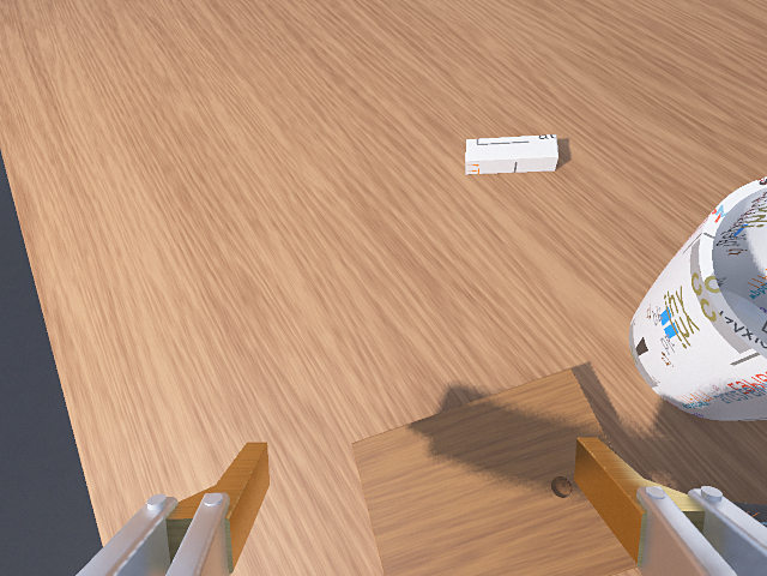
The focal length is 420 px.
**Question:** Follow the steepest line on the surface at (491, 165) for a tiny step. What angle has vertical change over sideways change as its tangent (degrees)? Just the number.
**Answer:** 88

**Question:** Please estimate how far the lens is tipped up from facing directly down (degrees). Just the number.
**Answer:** 26

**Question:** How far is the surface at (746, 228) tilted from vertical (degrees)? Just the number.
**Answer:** 2

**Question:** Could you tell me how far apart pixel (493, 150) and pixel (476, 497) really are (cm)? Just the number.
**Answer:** 20

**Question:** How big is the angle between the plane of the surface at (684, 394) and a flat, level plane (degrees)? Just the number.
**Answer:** 85

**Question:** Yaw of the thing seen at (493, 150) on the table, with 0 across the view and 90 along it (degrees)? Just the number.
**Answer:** 6

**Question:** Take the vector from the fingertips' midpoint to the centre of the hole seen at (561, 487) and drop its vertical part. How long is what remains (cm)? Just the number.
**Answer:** 6

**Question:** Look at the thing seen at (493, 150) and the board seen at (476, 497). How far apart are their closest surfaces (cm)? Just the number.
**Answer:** 13

